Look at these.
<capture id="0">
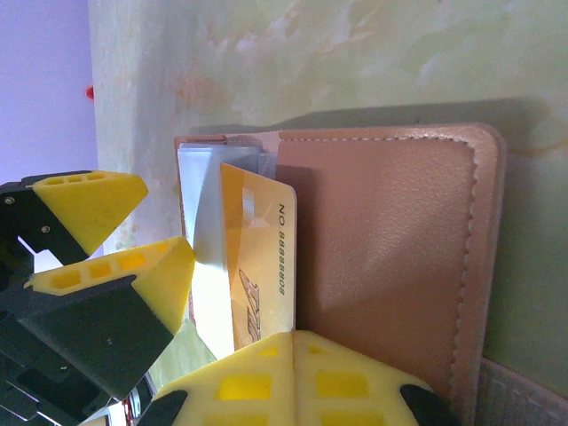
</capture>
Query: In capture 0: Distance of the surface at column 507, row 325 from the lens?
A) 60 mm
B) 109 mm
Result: A
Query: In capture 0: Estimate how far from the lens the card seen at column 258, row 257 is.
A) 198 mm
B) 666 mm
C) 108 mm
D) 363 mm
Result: C
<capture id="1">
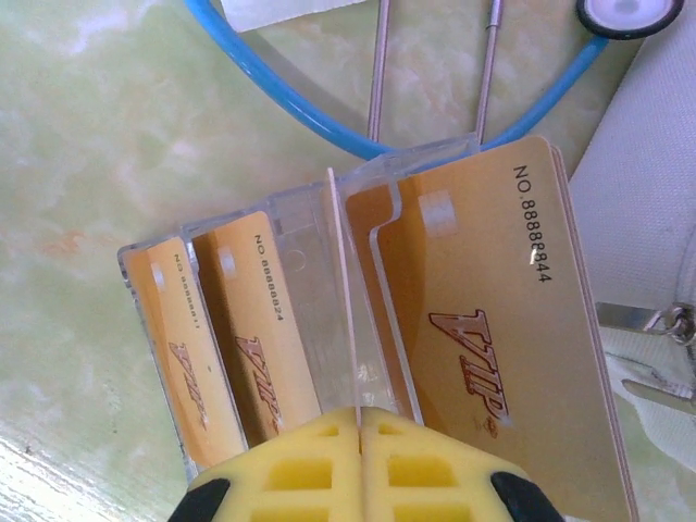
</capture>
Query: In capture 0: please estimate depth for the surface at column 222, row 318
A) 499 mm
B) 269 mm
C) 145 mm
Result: C
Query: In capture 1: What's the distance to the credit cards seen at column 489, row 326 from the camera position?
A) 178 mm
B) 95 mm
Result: B
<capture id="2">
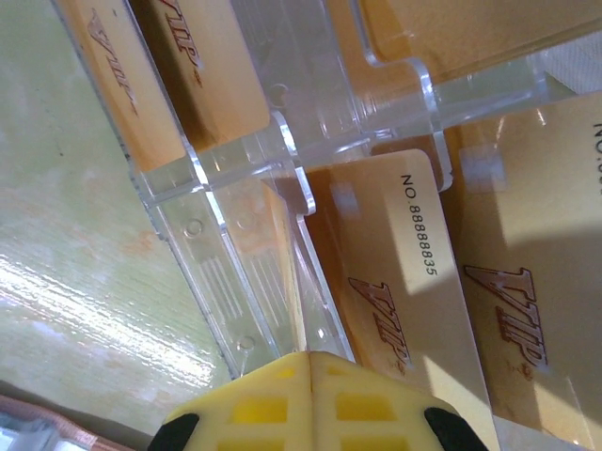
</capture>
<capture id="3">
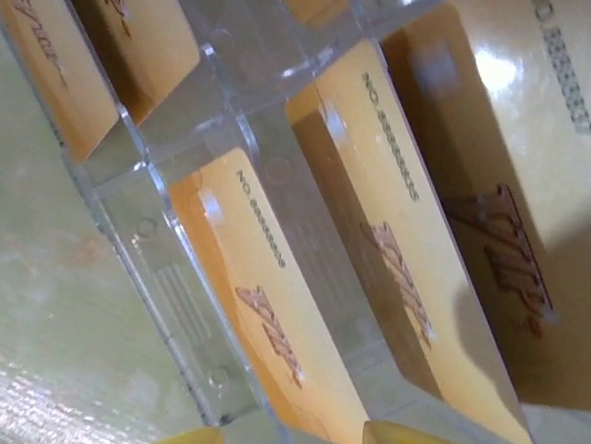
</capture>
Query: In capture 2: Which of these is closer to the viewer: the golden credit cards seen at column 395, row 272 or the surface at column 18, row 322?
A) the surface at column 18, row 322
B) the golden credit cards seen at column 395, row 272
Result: B
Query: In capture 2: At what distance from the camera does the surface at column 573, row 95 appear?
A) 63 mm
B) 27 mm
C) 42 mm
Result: A
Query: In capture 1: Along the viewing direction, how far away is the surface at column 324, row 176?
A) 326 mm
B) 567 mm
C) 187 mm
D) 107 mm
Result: C
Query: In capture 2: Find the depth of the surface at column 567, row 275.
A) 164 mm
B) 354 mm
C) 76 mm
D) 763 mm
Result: C
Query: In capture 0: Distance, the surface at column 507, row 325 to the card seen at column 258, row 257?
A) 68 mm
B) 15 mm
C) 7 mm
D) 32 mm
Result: A
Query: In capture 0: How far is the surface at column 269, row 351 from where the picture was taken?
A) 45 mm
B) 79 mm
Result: B
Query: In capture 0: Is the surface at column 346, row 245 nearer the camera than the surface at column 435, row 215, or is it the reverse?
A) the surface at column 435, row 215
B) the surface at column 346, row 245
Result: A
